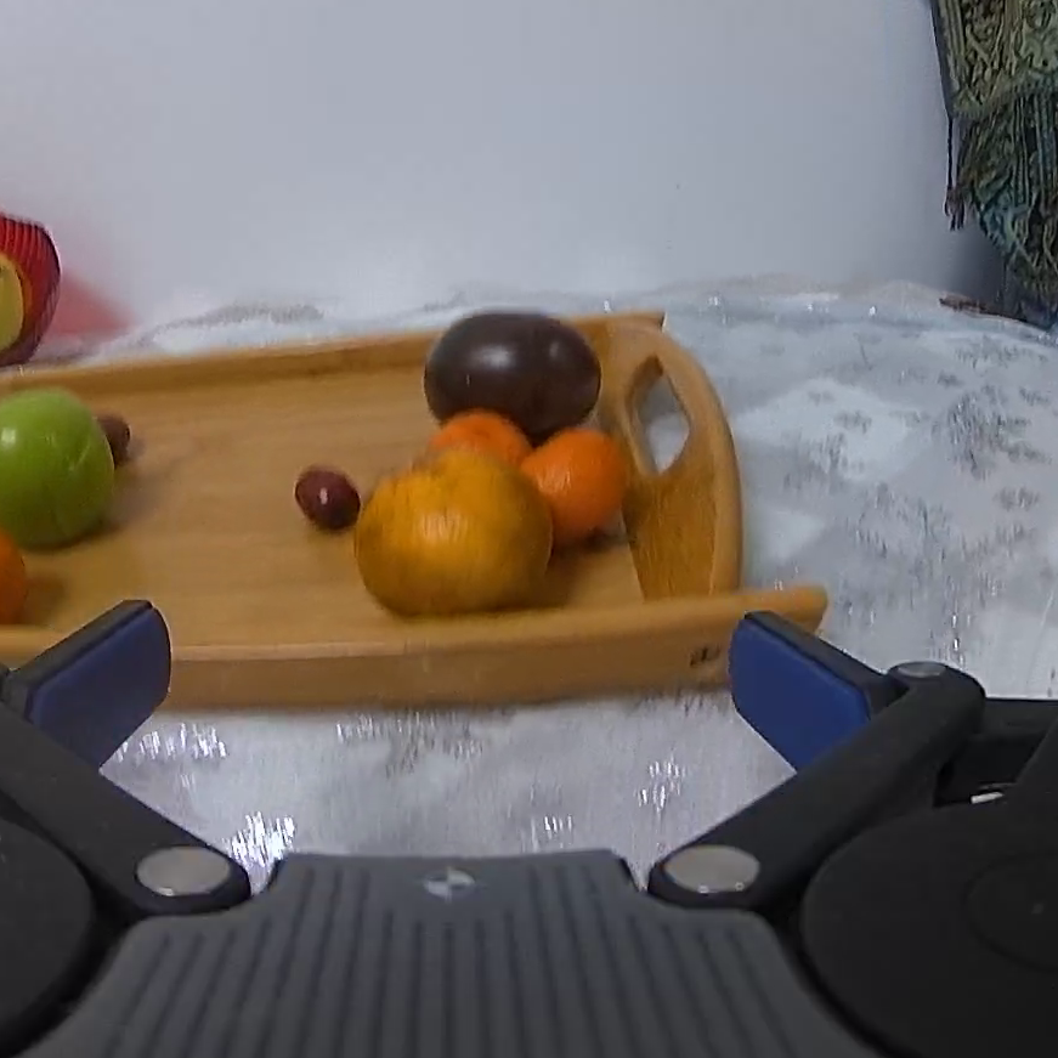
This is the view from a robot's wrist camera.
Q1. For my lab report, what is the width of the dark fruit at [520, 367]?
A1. roughly 3.9 centimetres

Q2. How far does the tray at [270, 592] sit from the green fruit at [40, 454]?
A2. roughly 10.0 centimetres

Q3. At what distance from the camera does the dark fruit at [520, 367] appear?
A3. roughly 31.7 centimetres

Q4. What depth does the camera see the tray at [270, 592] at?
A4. roughly 27.8 centimetres

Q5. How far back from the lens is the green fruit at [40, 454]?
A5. roughly 29.8 centimetres

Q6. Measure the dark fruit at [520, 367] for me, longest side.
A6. roughly 6.4 centimetres

